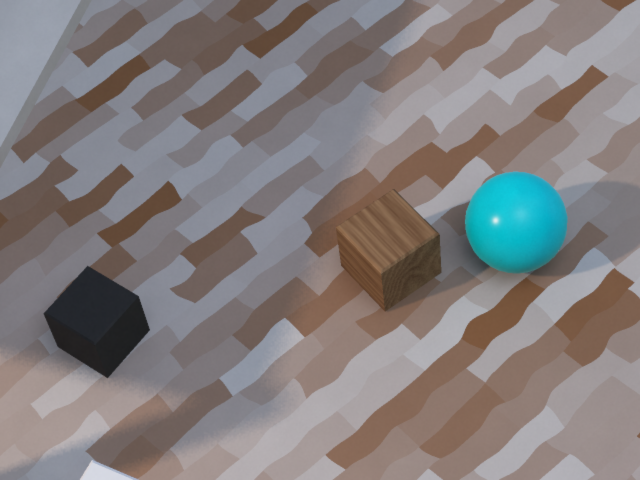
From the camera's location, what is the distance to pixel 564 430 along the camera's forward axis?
27.22 inches

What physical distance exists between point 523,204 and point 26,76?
0.277m

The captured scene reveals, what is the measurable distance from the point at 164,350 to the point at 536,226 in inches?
7.01

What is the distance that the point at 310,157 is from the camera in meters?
0.789

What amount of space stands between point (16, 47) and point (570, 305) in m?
0.321

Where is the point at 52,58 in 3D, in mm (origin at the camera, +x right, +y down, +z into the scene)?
(-139, -95, 834)

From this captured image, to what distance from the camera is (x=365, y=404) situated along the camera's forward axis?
2.320 ft

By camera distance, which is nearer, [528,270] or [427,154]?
[528,270]

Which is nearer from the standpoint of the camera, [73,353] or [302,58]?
[73,353]

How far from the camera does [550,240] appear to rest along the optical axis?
71.1cm

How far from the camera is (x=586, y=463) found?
68.1 centimetres

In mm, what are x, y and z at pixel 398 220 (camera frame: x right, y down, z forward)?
(35, -9, 722)

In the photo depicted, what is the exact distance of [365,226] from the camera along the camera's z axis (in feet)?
2.367

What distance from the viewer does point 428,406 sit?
704 mm

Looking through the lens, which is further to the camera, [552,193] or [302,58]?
[302,58]

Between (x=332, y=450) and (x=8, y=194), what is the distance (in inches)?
8.63

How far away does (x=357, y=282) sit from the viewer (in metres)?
0.743
